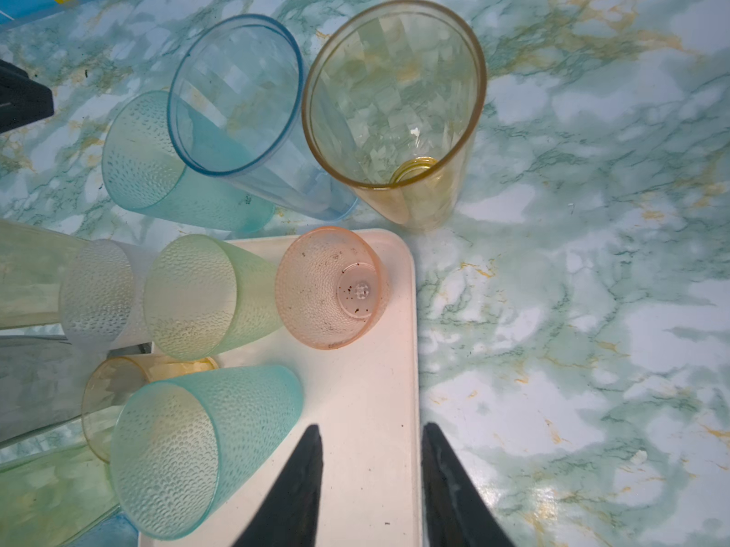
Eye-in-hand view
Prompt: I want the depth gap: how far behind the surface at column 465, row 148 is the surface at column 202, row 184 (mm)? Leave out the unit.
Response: 81

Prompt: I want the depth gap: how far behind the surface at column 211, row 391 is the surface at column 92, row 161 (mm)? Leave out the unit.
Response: 207

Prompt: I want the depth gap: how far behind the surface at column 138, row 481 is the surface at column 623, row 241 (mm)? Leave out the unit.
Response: 42

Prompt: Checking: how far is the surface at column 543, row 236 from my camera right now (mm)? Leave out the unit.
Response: 237

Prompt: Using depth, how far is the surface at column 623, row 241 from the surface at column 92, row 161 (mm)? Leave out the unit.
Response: 571

